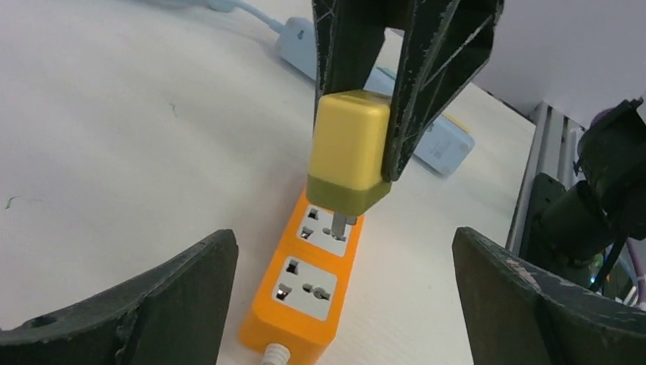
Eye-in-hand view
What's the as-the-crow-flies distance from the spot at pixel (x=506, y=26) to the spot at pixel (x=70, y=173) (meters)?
A string stretched from the spot at pixel (x=506, y=26) to the spot at pixel (x=70, y=173) would measure 0.592 m.

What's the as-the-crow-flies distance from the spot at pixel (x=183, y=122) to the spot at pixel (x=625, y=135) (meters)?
A string stretched from the spot at pixel (x=183, y=122) to the spot at pixel (x=625, y=135) would measure 0.360 m.

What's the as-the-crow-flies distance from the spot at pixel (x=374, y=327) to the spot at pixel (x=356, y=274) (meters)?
A string stretched from the spot at pixel (x=374, y=327) to the spot at pixel (x=356, y=274) would measure 0.041 m.

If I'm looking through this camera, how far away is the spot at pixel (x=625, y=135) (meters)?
The spot at pixel (x=625, y=135) lies at roughly 0.328 m from the camera.

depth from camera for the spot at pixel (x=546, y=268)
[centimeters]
Relative to the camera, the spot at pixel (x=546, y=268) sits at a depth of 37.8 cm.

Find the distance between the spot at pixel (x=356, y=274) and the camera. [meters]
The spot at pixel (x=356, y=274) has a depth from the camera of 0.316 m.

